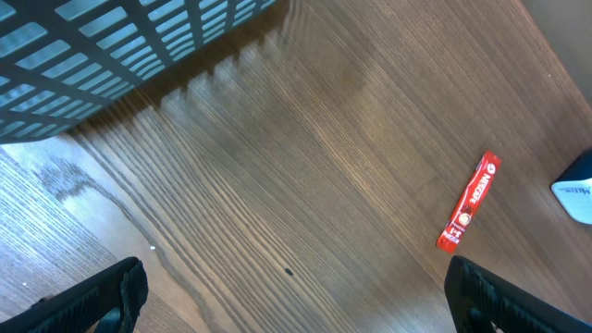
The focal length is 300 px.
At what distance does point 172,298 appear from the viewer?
35.9cm

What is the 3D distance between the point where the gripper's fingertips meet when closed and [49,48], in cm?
17.7

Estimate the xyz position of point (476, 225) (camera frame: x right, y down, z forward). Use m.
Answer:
(0.267, 0.085, 0.440)

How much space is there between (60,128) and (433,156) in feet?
1.457

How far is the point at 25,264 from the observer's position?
0.328 metres

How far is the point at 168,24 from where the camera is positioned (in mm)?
219

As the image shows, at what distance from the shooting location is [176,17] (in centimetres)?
21.5

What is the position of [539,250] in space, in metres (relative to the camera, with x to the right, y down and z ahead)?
(0.380, 0.129, 0.463)

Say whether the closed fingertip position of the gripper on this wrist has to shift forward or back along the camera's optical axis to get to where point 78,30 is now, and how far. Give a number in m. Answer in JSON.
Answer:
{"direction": "forward", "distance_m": 0.066}

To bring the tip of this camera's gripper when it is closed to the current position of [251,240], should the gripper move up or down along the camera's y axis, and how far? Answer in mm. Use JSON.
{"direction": "down", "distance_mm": 57}

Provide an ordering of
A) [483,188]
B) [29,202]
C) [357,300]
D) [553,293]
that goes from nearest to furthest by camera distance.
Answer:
[29,202] < [357,300] < [483,188] < [553,293]

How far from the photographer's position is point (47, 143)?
0.330 m

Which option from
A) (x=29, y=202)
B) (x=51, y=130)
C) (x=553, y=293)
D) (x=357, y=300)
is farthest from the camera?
(x=553, y=293)

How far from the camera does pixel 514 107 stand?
1.481ft

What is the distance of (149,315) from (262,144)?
24.5cm

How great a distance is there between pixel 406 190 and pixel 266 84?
237 millimetres

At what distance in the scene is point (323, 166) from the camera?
393mm

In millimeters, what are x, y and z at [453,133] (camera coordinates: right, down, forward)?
(227, -49, 431)

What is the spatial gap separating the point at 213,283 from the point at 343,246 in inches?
6.79

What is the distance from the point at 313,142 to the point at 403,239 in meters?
0.186

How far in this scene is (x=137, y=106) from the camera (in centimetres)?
34.8

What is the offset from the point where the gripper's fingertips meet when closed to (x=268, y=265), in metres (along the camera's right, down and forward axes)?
(-0.034, 0.091, 0.286)

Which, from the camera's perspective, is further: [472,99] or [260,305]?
[472,99]

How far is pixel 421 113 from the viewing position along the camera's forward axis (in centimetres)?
42.1

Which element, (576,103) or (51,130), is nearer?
(51,130)

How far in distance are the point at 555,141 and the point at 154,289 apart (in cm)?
61.5
